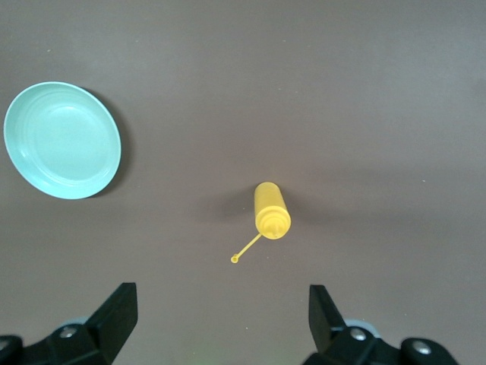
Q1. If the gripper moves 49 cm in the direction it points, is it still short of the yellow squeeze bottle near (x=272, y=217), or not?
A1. nope

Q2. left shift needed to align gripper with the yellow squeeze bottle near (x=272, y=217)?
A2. nope

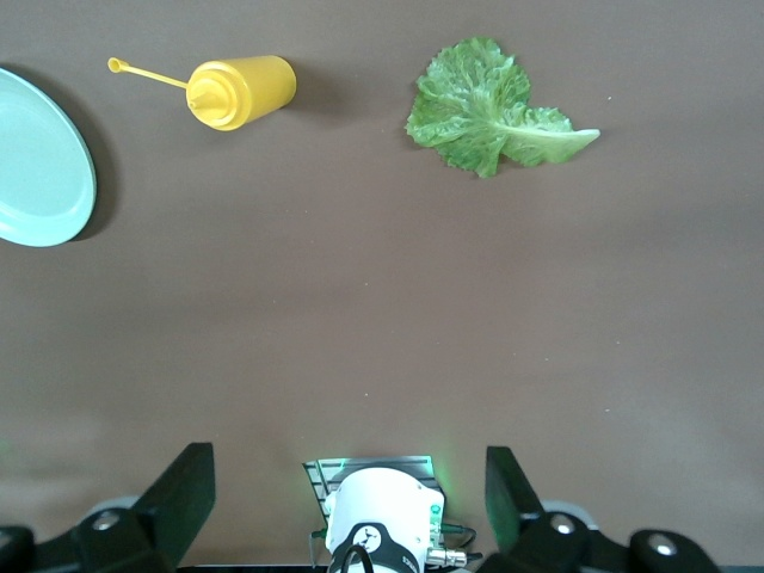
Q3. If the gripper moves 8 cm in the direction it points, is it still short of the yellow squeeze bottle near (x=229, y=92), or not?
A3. yep

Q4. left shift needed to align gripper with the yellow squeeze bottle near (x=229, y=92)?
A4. yep

